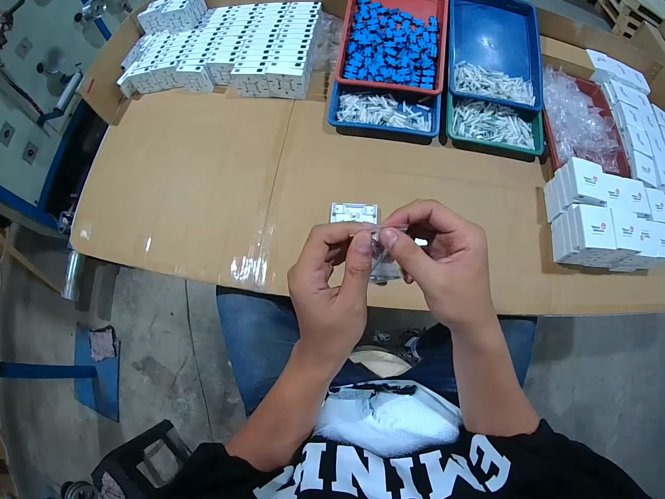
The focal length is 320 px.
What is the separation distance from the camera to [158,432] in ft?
3.92

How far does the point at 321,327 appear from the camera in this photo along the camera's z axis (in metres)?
0.28

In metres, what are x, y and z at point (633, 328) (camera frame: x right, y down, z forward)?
(1.530, 0.455, 1.078)

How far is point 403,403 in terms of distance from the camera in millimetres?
403

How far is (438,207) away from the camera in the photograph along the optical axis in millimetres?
257

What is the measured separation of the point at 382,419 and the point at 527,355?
344 millimetres

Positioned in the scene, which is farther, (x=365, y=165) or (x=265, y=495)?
(x=365, y=165)

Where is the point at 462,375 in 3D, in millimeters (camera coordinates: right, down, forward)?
(140, 142, 316)

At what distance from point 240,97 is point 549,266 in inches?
32.03

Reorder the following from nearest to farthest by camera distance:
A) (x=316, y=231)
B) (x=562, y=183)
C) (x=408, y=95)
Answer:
(x=316, y=231)
(x=562, y=183)
(x=408, y=95)

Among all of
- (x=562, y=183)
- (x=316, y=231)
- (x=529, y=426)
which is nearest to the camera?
(x=316, y=231)

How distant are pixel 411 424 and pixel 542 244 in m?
0.45

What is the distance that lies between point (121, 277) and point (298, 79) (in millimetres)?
1365

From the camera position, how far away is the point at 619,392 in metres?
1.02

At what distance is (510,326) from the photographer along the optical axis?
540mm

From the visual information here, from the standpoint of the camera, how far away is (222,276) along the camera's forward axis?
601mm

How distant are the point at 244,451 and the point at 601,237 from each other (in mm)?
659

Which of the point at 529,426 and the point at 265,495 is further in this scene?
the point at 529,426

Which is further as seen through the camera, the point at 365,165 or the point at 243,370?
the point at 365,165

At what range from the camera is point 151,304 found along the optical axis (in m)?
1.35

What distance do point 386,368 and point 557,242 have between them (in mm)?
432

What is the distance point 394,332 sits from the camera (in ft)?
4.19

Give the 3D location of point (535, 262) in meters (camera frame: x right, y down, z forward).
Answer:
(0.410, 0.032, 0.559)
